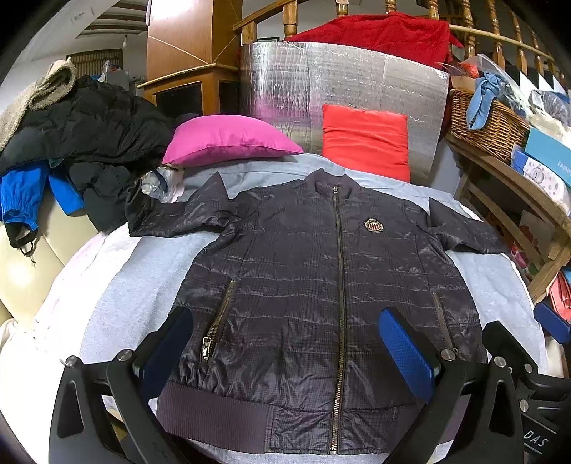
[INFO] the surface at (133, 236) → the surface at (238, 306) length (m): 0.366
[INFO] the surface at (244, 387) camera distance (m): 0.199
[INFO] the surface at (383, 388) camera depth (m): 0.187
